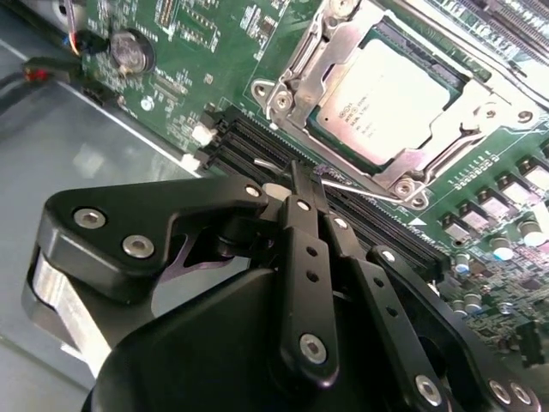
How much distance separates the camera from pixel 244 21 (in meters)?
0.145

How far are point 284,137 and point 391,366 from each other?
0.125m

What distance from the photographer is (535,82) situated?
0.121 meters

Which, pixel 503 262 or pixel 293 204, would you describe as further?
pixel 503 262

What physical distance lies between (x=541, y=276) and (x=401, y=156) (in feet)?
0.326

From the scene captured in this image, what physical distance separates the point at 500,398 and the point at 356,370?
0.111 ft

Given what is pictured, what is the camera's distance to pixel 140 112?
19.5 centimetres

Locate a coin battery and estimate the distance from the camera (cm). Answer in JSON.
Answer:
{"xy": [130, 52], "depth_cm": 16.7}

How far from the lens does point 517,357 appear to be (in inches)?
7.60

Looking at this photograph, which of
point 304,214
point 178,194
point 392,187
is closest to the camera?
point 178,194

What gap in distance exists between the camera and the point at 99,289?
70 mm

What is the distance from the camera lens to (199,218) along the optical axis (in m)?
0.097

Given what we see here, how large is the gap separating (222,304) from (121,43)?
0.497 ft

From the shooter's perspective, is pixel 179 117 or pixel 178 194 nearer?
pixel 178 194

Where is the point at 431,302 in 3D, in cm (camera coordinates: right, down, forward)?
(4.7, 2.9, 10.1)

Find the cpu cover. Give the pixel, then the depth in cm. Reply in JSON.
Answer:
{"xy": [462, 141], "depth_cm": 13.7}

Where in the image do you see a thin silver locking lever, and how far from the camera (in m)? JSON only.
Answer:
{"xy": [353, 189], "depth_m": 0.172}

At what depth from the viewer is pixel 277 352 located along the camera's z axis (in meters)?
0.062

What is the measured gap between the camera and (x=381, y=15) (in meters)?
0.121

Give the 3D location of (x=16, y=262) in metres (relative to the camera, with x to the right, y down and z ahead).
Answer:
(-0.100, 0.023, 0.130)
